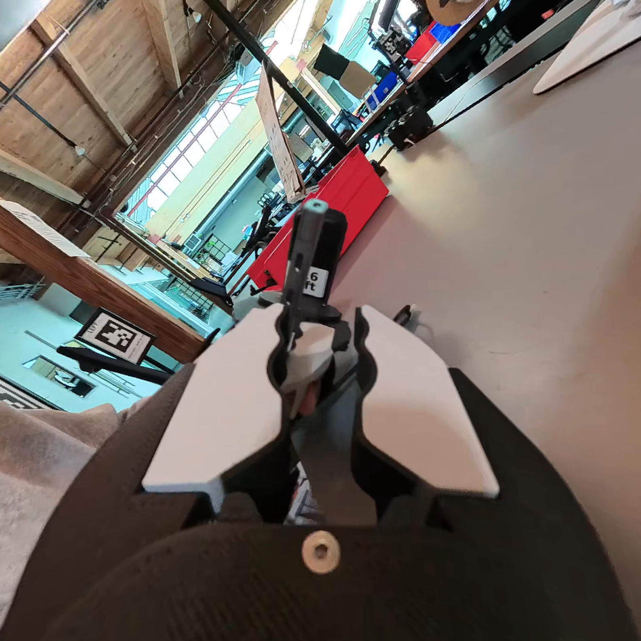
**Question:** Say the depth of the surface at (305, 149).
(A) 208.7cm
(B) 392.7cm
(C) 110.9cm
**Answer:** B

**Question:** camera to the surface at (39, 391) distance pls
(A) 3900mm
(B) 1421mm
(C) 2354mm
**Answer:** A

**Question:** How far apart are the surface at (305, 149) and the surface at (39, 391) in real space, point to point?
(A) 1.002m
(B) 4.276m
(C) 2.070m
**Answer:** B

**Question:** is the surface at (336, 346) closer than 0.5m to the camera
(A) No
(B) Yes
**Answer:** B

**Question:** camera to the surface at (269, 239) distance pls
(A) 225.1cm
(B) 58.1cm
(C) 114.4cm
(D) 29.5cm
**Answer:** C

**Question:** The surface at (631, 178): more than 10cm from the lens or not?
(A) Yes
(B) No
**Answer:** A

